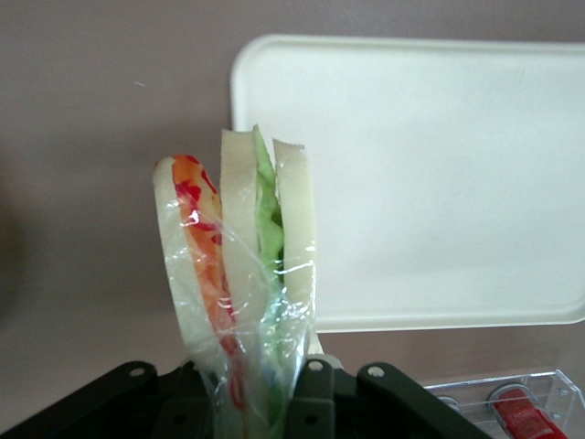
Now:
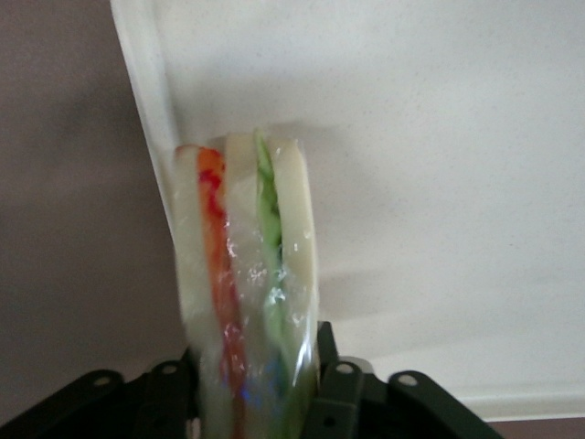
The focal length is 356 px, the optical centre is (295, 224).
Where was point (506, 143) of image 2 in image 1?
[414, 160]
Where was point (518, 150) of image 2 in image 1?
[420, 164]
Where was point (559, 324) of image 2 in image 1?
[446, 268]
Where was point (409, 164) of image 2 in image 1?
[366, 166]
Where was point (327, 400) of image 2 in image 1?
on the gripper
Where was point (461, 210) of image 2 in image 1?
[392, 194]
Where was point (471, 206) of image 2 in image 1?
[397, 192]
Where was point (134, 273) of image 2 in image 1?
hidden
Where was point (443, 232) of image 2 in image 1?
[383, 206]
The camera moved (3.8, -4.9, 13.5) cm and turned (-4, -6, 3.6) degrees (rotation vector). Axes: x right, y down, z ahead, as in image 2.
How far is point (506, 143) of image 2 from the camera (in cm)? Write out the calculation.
Same point in image 1: (414, 160)
Lens distortion: small
Corrected for the turn = (414, 160) rotated by (4, 6, -3.6) degrees = (454, 122)
Shift in x = 454 - 506 = -52 px
Pixels from centre = 454 - 295 = 159 px
Depth = (focal length * move right - pixels from centre * move ahead) / shift = (356 * 3.8 - 159 * 13.5) / (-52) = (1352.8 - 2146.5) / (-52) = -793.7 / (-52) = 15.3 cm
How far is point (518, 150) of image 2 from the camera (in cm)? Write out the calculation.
Same point in image 1: (420, 164)
Lens distortion: small
Corrected for the turn = (420, 164) rotated by (4, 6, -3.6) degrees = (461, 125)
Shift in x = 461 - 518 = -57 px
Pixels from centre = 461 - 295 = 166 px
Depth = (focal length * move right - pixels from centre * move ahead) / shift = (356 * 3.8 - 166 * 13.5) / (-57) = (1352.8 - 2241) / (-57) = -888.2 / (-57) = 15.6 cm
